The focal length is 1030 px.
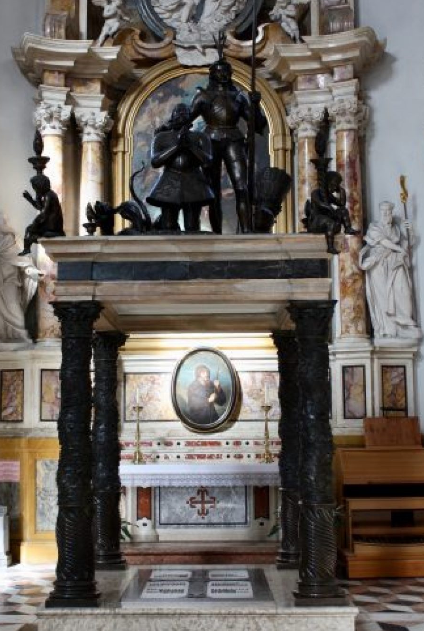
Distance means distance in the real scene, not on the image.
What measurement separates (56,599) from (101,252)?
2.95 m

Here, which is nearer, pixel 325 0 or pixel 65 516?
pixel 65 516

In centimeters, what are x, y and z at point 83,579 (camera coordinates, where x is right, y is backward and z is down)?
(-109, -868, 223)

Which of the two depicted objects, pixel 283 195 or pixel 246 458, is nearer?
pixel 283 195

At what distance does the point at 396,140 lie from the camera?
1505cm

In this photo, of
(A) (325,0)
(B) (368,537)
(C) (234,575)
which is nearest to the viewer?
(C) (234,575)

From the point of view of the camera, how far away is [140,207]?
31.1 ft

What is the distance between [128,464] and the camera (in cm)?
1391

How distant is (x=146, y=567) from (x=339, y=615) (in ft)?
9.49

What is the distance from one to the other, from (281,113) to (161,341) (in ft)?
13.1

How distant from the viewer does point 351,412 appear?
14223 mm

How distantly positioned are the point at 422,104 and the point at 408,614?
7775mm

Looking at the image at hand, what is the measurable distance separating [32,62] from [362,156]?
16.6ft

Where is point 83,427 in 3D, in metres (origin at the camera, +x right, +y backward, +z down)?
(-1.11, -8.87, 0.97)

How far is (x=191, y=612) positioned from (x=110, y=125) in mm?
8898

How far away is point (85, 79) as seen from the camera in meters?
15.5

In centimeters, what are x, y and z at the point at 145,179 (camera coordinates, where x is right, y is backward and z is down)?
(-101, -1549, -205)

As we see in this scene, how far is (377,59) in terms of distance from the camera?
15135mm

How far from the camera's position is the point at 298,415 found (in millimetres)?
10349

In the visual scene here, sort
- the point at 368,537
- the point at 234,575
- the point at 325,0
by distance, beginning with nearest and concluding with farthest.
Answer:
the point at 234,575
the point at 368,537
the point at 325,0

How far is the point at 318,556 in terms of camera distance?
28.1 feet

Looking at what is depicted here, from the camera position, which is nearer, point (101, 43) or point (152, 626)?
point (152, 626)

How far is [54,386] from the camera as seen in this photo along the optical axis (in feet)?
47.5
